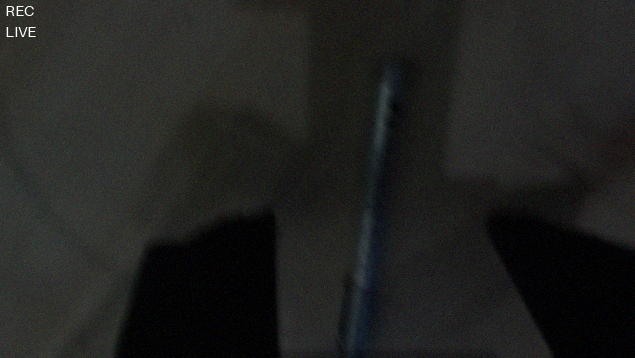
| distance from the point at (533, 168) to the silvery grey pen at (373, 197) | 6.8cm |
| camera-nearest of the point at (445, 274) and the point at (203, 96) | the point at (203, 96) |
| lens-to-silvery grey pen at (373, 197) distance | 20.6cm |
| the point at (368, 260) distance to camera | 21.5cm |
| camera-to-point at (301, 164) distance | 20.5cm |
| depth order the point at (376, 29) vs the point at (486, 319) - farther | the point at (486, 319) |
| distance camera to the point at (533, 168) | 21.0cm |
